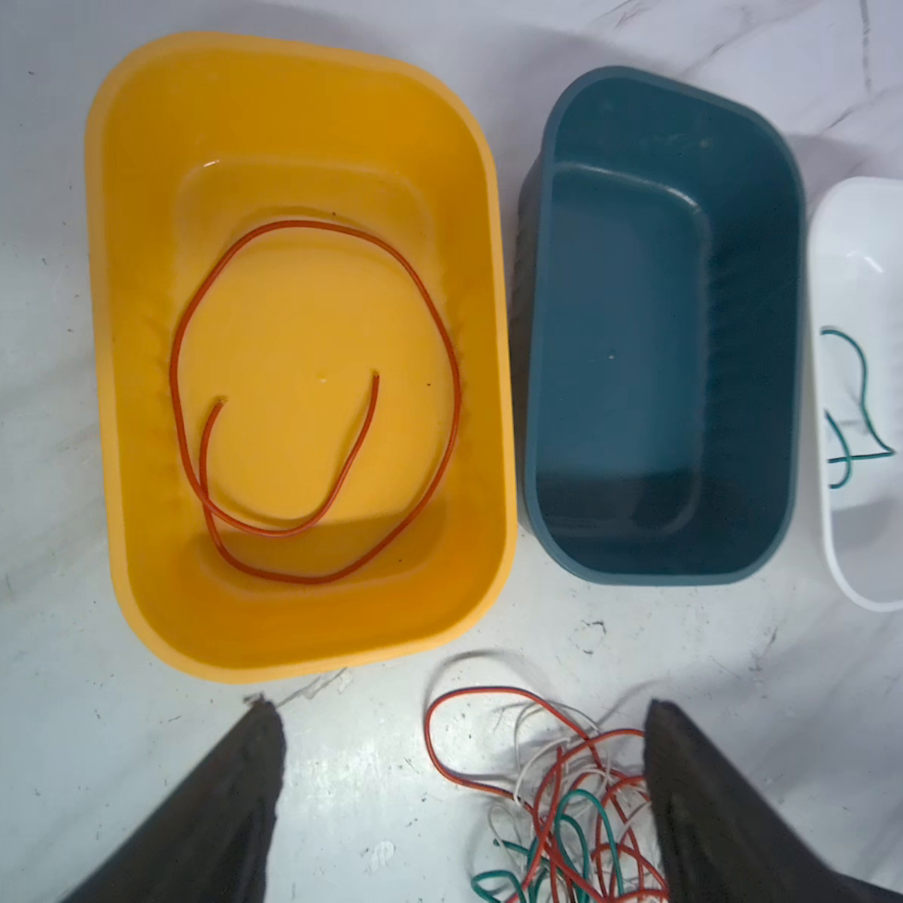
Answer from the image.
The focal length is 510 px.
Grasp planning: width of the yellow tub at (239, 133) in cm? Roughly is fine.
16

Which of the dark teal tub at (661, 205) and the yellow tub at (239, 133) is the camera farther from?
dark teal tub

